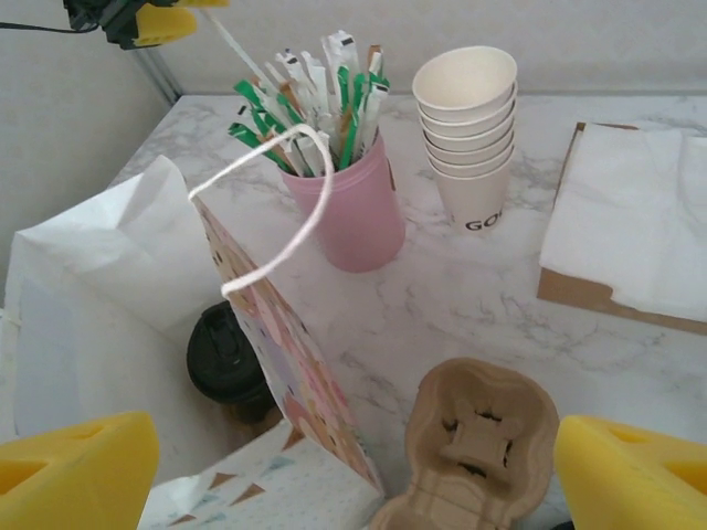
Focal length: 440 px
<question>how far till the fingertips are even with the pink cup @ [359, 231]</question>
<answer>368 millimetres</answer>
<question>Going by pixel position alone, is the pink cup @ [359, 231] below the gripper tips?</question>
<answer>no</answer>
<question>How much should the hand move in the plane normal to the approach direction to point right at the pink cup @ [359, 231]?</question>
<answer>right 3 millimetres and down 96 millimetres</answer>
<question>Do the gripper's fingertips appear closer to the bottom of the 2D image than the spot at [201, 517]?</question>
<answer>no</answer>
